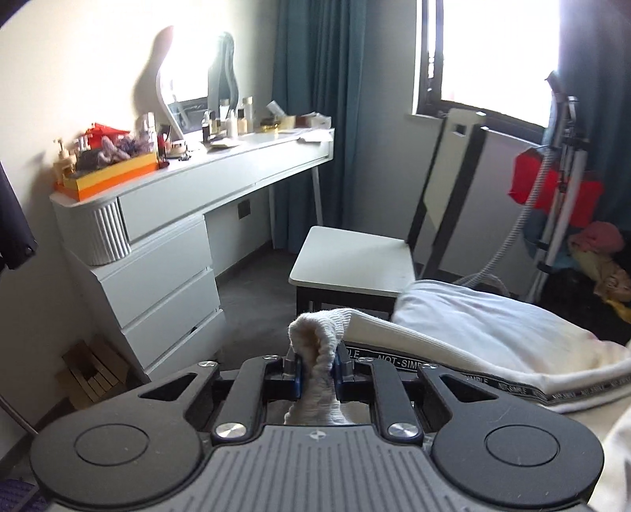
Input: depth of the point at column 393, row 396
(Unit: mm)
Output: 75 mm
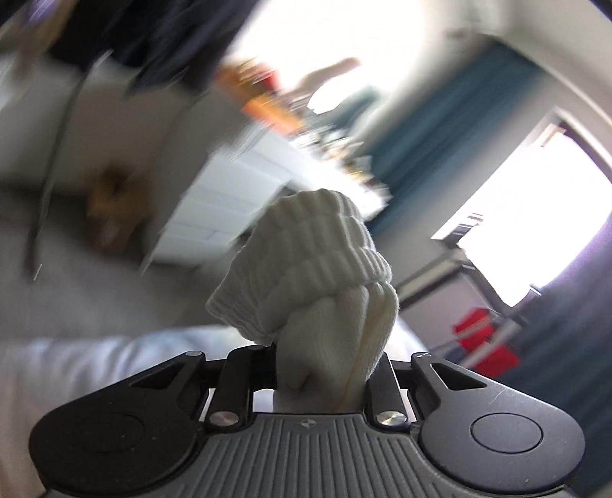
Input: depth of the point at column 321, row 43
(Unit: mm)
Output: 1107 mm
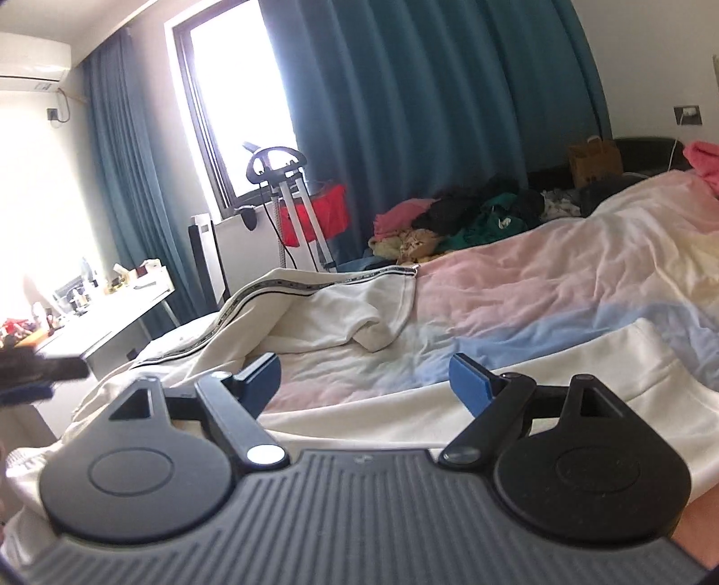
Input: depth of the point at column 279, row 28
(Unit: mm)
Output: 1423 mm
